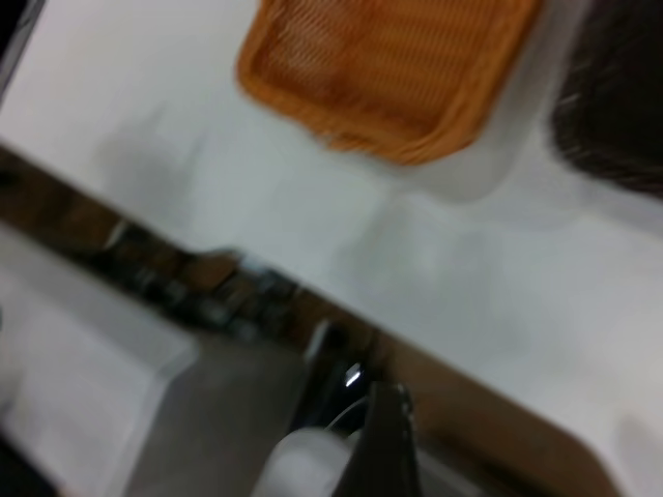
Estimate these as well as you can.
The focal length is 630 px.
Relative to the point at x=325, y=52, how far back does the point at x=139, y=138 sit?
With the point at x=325, y=52 set to zero depth, the point at x=139, y=138 sits at 13.3 centimetres.
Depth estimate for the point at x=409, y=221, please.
The camera is separated from the point at x=409, y=221 by 48.5 centimetres.
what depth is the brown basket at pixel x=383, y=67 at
The picture puts the brown basket at pixel x=383, y=67 at a depth of 52.3 centimetres.
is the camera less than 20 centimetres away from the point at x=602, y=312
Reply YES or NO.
NO
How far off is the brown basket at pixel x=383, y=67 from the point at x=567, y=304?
Between the point at x=567, y=304 and the brown basket at pixel x=383, y=67, the distance is 24.4 centimetres.
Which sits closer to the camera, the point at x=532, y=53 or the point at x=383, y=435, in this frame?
Checking the point at x=532, y=53 against the point at x=383, y=435, the one with less depth is the point at x=383, y=435.
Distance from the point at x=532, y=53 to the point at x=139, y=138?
The point at x=532, y=53 lies at a distance from the point at x=139, y=138 of about 40.7 centimetres.
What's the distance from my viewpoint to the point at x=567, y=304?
From the viewpoint of this photo, the point at x=567, y=304 is 41.0 centimetres away.
